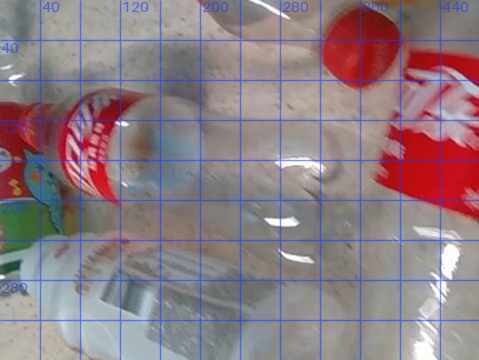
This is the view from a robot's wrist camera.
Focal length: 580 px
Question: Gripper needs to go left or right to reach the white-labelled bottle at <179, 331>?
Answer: left

